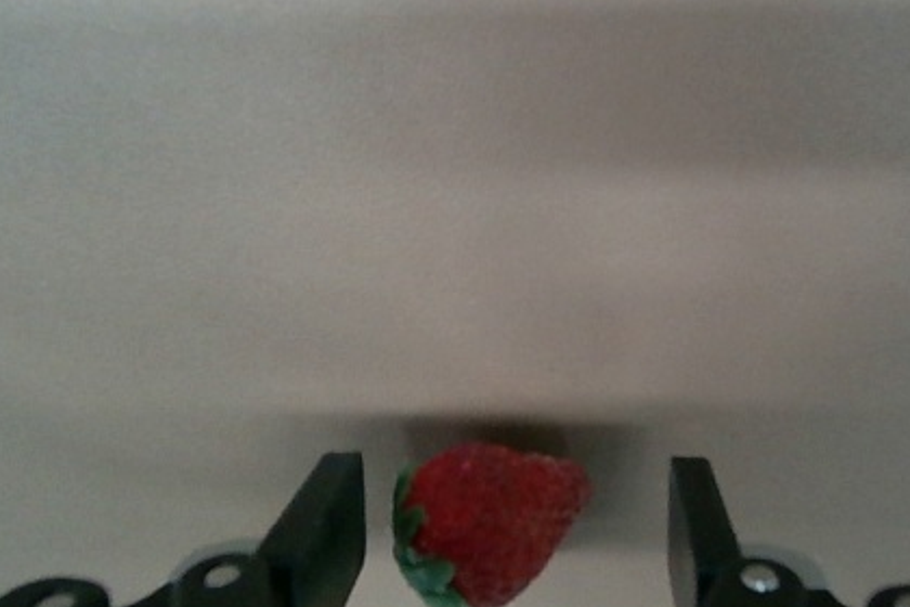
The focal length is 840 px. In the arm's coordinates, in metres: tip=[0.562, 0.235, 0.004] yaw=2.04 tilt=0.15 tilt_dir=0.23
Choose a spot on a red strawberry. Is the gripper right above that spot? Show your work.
Red strawberry: at (482, 514)
Where the gripper would land: (522, 497)
Error right in the picture ≈ -0.006 m
Error up in the picture ≈ 0.006 m (measured parallel to the ground, though from here the point appears below the landing spot)
Picture right, in the arm's axes = (cos(yaw), sin(yaw)) = (cos(2.04), sin(2.04)) = (-0.452, 0.892)
Picture up, in the arm's axes = (-sin(yaw), cos(yaw)) = (-0.892, -0.452)
Move = error right × picture right + error up × picture up = -0.006 × (-0.452, 0.892) + 0.006 × (-0.892, -0.452) = (-0.003, -0.008) m
Target = tip + move = (0.562, 0.235) + (-0.003, -0.008) = (0.559, 0.227) m
Distance to move = √((-0.003)² + (-0.008)²) = 0.009 m
Lined up (within 0.02 m)? 0.009 < 0.02, so yes
